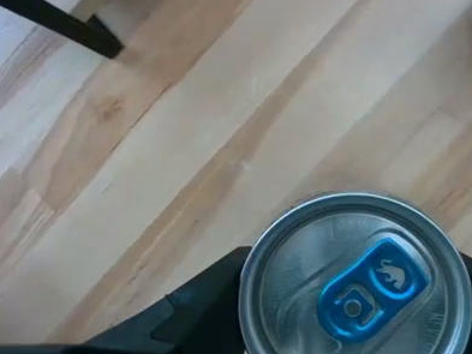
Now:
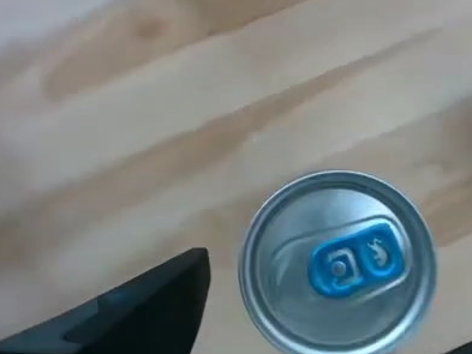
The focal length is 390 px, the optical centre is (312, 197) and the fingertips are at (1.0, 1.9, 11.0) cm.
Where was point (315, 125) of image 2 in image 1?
[301, 128]
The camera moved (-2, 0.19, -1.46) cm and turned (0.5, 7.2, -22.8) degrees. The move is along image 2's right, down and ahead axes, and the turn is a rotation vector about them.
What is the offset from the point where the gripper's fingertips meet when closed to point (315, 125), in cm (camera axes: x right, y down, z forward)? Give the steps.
In image 1: (301, 128)
Lens distortion: small
With the camera's turn undone = (301, 128) rotated by (-0.5, -7.2, 22.8) degrees = (280, 122)
Shift in x = 280 − 315 = -35 px
Pixels from centre = 280 − 312 = -32 px
Depth = (focal length × move right − pixels from centre × move ahead) ÷ shift = (390 × (-2) − (-32) × (-1.46)) ÷ (-35) = (-780 − 46.72) ÷ (-35) = -826.72 ÷ (-35) = 23.6 cm
Right of the camera = (x − centre x) × depth ÷ focal length = (315 − 312) × 23.6 ÷ 390 = 0.2 cm
Down from the camera = (y − centre y) × depth ÷ focal length = (125 − 197) × 23.6 ÷ 390 = -4.4 cm
From the fingertips = (right, down, depth) − fingertips = (0.2, -4.4, 23.6) − (1.0, 1.9, 11.0) = (-0.8, -6.3, 12.6) cm
Is that point where the fingertips would close? no
